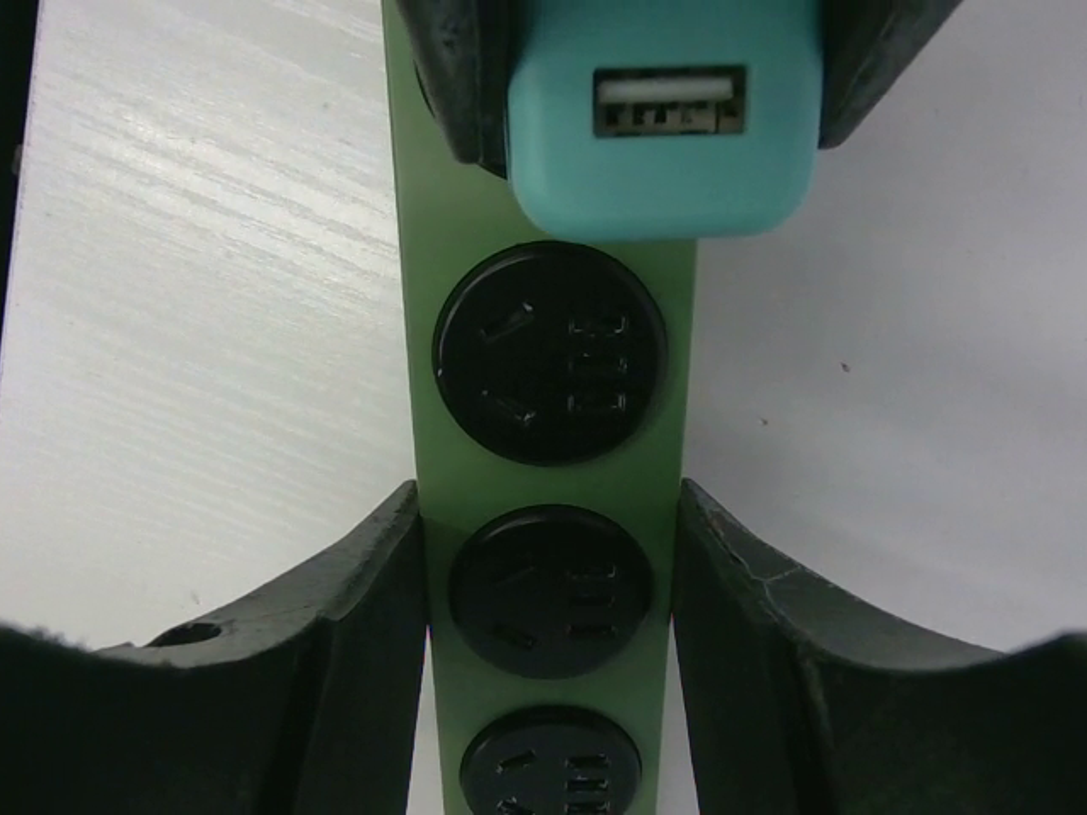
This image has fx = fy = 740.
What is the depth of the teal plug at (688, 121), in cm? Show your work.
Physical size ≈ 2.7 cm
Edge pixels: (508, 121), (819, 121)
Apparent size = 819 − 508 = 311 px
Depth = focal length × physical size / apparent size = 740 × 2.7 / 311 = 6.4 cm
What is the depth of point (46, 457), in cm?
16.7
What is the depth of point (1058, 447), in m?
0.16
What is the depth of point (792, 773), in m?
0.07
